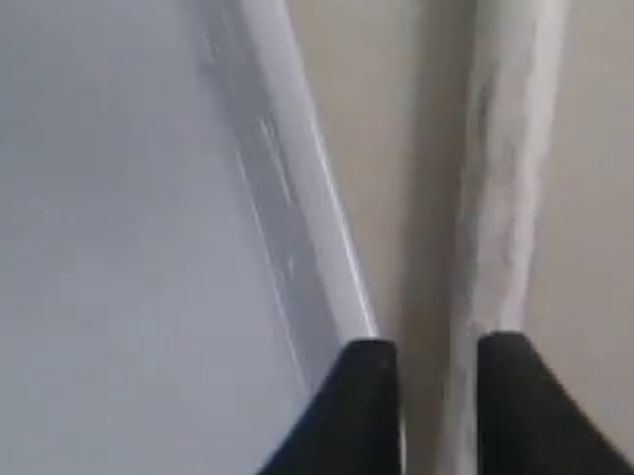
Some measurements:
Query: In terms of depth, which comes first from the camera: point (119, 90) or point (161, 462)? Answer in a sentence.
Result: For point (119, 90) versus point (161, 462), closer to the camera is point (119, 90).
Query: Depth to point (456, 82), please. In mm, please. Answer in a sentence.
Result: Measured from the camera, point (456, 82) is 161 mm away.
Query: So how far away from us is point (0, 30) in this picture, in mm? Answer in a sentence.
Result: Point (0, 30) is at a depth of 170 mm.
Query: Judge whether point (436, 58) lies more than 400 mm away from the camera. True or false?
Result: false
